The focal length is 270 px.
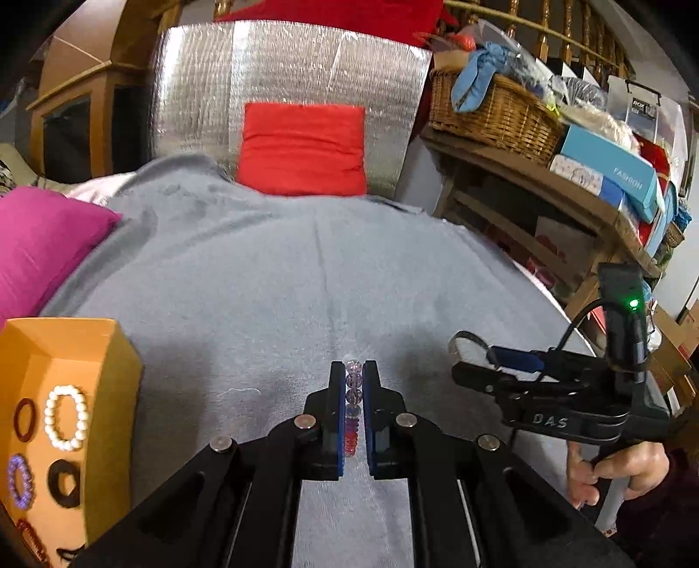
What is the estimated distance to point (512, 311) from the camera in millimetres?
377

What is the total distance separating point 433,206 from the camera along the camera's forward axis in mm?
1114

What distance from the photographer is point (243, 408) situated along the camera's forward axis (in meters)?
0.195

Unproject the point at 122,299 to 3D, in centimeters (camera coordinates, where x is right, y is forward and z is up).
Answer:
(-28.6, 25.0, 0.0)

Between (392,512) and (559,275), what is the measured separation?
0.767m

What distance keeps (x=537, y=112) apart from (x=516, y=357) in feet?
2.292

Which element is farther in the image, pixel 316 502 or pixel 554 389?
pixel 316 502

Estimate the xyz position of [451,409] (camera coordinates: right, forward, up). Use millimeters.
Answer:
(95, 223, -101)

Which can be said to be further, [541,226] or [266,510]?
[541,226]

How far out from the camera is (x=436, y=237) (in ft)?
1.792

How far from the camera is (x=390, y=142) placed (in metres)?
0.865

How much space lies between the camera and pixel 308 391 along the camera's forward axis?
0.716 ft

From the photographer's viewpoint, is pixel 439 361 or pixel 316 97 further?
pixel 316 97

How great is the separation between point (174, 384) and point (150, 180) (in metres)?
0.484

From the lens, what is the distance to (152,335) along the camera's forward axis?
22.5 centimetres

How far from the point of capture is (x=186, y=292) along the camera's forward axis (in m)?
0.284

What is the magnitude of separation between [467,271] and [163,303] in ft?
1.543

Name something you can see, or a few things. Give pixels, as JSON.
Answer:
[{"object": "white bead bracelet", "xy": [66, 417]}, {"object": "orange box", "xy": [109, 372]}]
